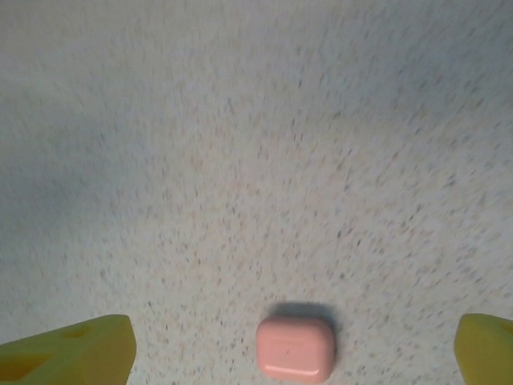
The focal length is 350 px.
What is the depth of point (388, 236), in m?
0.255
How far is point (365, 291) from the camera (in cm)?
25.6
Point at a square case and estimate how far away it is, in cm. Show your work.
Location: (296, 348)
Edges: (256, 341), (335, 353)
Span in the image = sqrt((335 - 256)^2 + (353 - 341)^2) = 80 px
Actual span: about 6.0 cm
Depth = focal length * actual span / span in the image = 350 * 6.0 / 80 = 26.2 cm
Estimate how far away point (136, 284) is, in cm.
34.2
